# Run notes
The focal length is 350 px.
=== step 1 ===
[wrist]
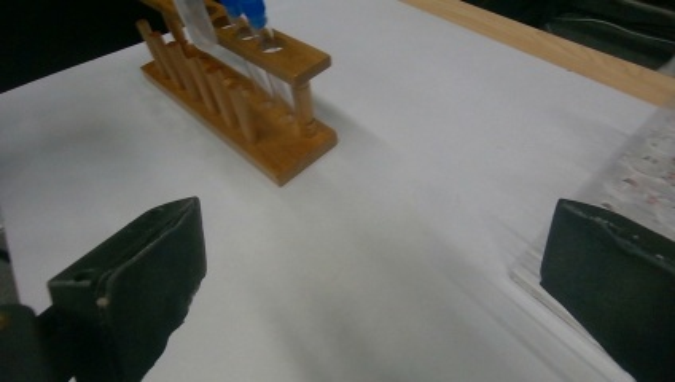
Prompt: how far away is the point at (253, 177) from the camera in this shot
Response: 29.0 centimeters

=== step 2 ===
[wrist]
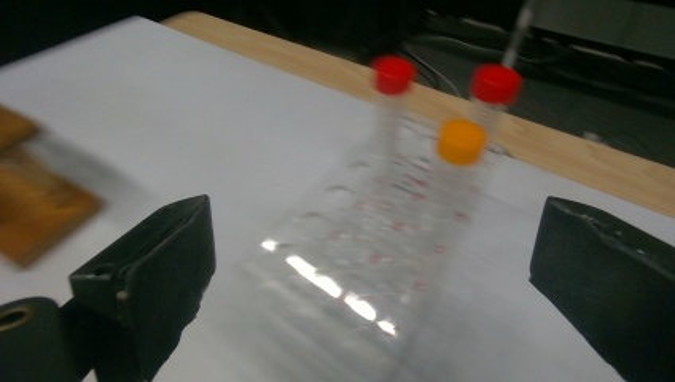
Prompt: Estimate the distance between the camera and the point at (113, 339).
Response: 5.8 centimeters

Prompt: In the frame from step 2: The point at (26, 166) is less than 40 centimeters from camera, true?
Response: yep

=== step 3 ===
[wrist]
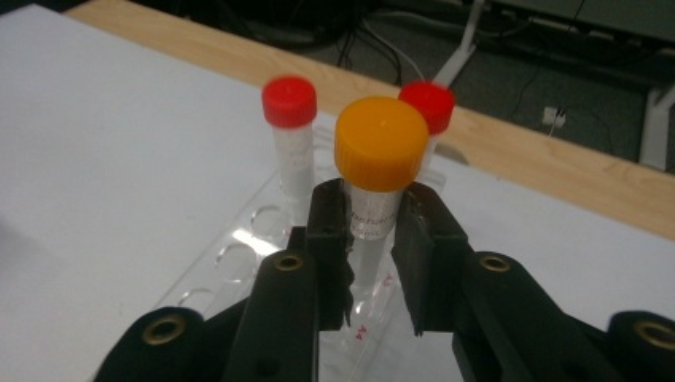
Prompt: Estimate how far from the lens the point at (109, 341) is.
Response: 19.3 centimeters

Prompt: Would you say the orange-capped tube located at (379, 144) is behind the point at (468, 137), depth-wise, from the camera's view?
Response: nope

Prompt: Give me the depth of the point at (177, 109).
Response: 32.1 centimeters

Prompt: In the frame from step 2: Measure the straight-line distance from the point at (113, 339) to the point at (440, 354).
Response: 19.1 centimeters

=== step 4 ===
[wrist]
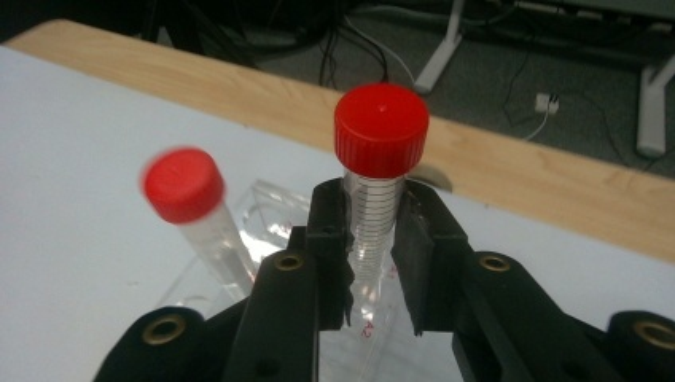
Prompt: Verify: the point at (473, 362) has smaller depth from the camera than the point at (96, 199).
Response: yep

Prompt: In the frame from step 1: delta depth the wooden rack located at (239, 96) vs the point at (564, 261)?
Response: 17.6 centimeters

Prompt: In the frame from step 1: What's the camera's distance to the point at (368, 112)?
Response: 33.4 centimeters

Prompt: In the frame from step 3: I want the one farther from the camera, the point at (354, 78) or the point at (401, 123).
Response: the point at (354, 78)

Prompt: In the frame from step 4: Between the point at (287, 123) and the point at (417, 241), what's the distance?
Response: 26.5 centimeters

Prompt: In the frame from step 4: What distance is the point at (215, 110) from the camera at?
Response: 34.3 centimeters

